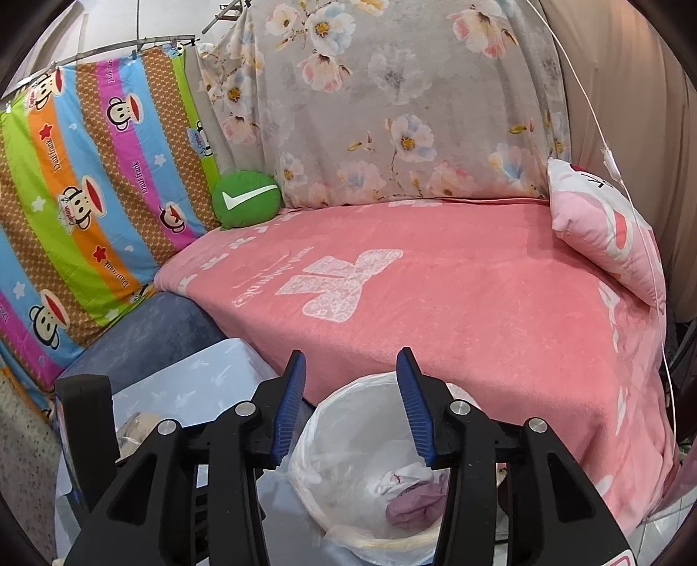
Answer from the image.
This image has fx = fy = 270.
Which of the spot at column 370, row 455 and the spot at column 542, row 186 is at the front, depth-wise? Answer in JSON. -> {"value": "spot at column 370, row 455"}
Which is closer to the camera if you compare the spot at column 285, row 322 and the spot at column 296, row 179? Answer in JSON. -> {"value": "spot at column 285, row 322"}
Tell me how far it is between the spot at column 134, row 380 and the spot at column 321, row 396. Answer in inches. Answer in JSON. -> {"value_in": 23.6}
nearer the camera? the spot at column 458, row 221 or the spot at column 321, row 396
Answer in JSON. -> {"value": "spot at column 321, row 396"}
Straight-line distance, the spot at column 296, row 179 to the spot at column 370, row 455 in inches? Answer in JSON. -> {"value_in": 43.3}
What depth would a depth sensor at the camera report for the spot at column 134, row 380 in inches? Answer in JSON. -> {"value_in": 23.3}
